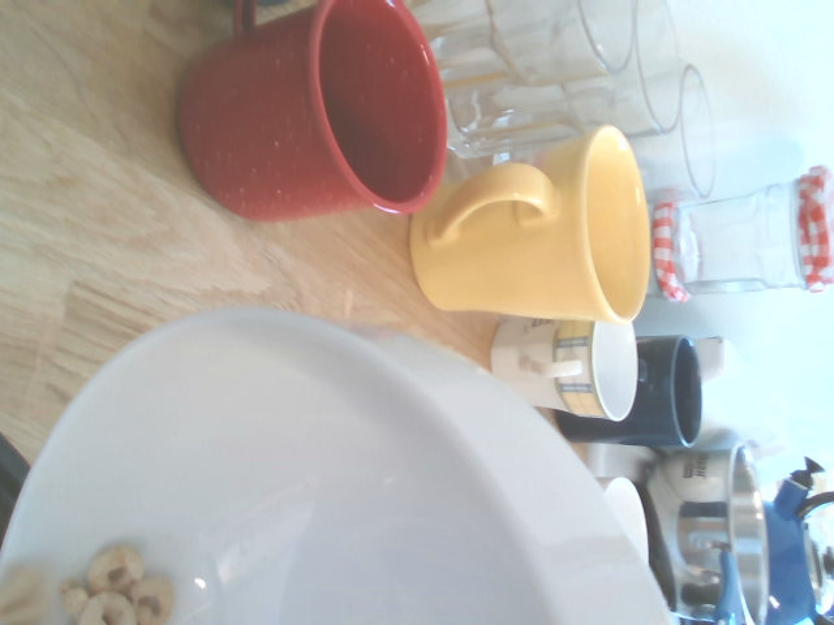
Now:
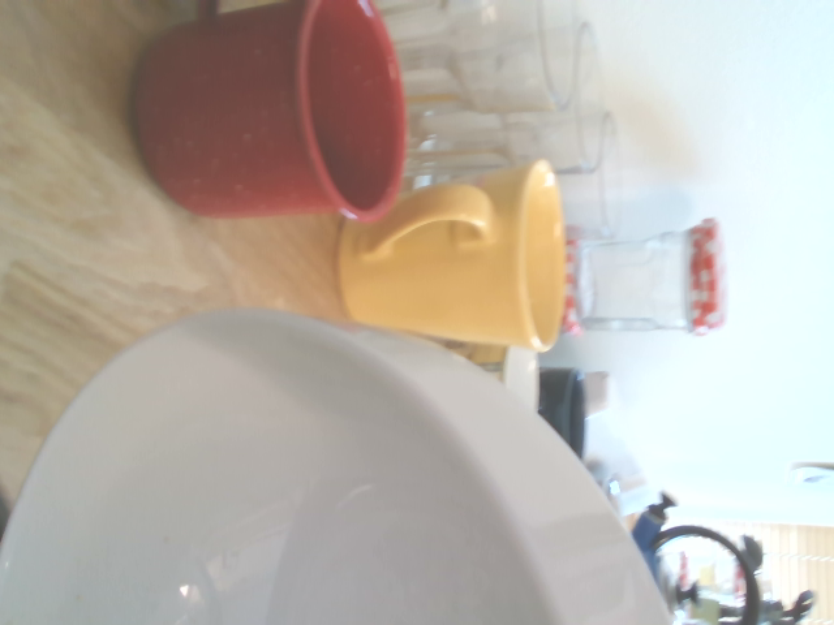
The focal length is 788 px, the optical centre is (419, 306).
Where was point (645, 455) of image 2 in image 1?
[782, 420]
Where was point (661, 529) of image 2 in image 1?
[807, 496]
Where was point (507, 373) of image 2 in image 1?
[593, 348]
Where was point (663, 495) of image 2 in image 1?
[808, 461]
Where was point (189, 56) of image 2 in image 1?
[219, 72]
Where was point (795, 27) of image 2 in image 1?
out of view
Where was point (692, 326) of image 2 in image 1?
[806, 282]
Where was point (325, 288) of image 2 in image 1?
[398, 277]
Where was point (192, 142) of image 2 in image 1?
[229, 154]
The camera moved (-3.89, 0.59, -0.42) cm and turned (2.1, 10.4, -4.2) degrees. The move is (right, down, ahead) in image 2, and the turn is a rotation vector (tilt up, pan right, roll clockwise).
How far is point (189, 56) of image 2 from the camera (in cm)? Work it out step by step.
Same point in image 1: (219, 72)
Lens distortion: small
With the camera's turn undone = (219, 72) rotated by (-2.1, -10.4, 4.2) degrees = (79, 69)
Parallax in x = 79 - 189 = -110 px
Pixels from centre = 79 - 419 = -340 px
Depth = (focal length * move right - pixels from centre * move ahead) / parallax = (788 * (-3.89) - (-340) * (-0.42)) / (-110) = (-3065.32 - 142.8) / (-110) = -3208.12 / (-110) = 29.2 cm
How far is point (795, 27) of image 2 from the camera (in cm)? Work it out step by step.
Same point in image 1: out of view, so can't triangulate
Depth ≈ 49.1 cm
